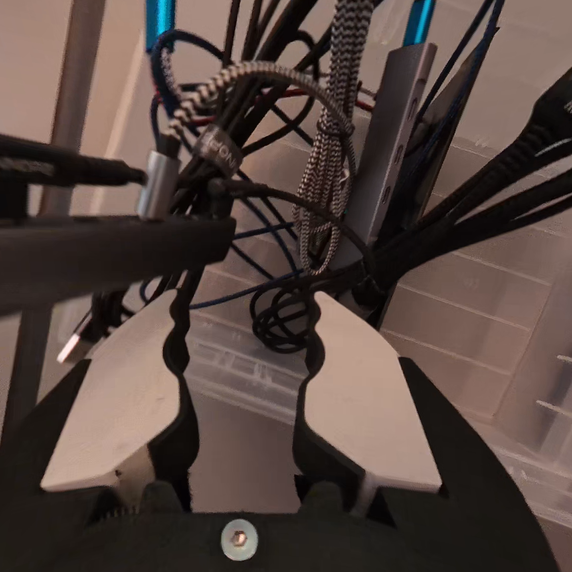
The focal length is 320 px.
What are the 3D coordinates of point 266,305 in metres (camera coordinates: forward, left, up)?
(0.241, 0.016, -0.016)

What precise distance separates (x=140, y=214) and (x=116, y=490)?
7.5 cm

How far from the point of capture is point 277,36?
133 millimetres

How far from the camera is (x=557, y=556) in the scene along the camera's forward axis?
0.253 meters

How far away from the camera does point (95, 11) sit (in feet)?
0.778

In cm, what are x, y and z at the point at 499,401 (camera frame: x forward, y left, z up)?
(25.2, -15.6, -8.8)

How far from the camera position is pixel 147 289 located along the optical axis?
0.228 m

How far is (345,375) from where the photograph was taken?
0.281 ft

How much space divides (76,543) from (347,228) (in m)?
0.144

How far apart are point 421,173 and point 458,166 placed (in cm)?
9.1

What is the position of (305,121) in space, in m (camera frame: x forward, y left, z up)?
(0.244, -0.011, 0.115)

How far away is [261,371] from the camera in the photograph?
178mm

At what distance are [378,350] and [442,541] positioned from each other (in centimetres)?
4.9

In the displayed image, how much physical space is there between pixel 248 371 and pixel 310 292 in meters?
0.057

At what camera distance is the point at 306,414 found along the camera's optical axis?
0.073 m

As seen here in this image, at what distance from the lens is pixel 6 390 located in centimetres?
22.7

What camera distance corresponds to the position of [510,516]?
0.189 feet
